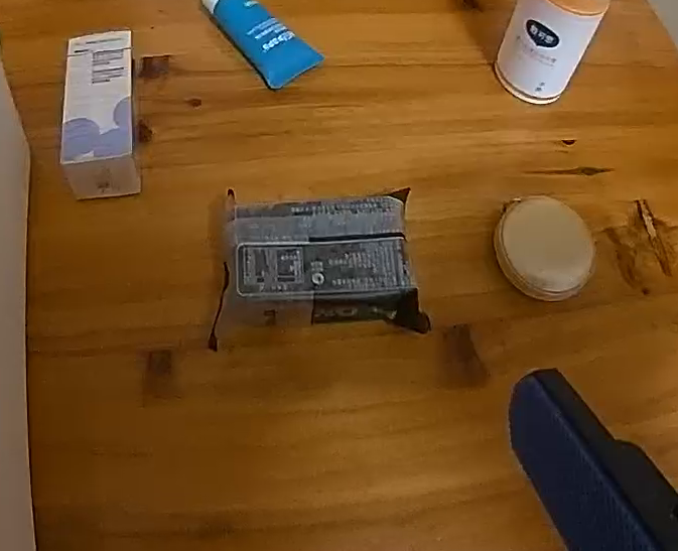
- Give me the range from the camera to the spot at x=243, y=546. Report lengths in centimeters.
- 24 cm
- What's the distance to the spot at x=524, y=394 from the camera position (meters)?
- 0.11 m
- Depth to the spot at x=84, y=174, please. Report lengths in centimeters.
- 27 cm
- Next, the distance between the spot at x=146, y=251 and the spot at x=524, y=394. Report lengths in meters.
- 0.22 m
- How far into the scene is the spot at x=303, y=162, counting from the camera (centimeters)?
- 31 cm
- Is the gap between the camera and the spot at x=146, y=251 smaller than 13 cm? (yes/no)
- No
